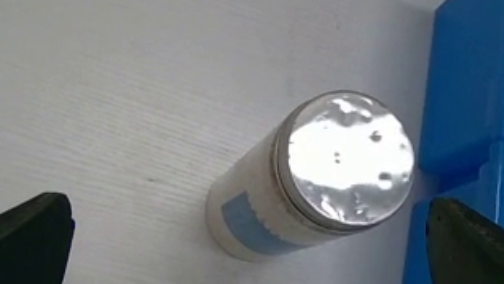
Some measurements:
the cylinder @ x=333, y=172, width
55 millimetres
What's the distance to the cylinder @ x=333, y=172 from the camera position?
257 millimetres
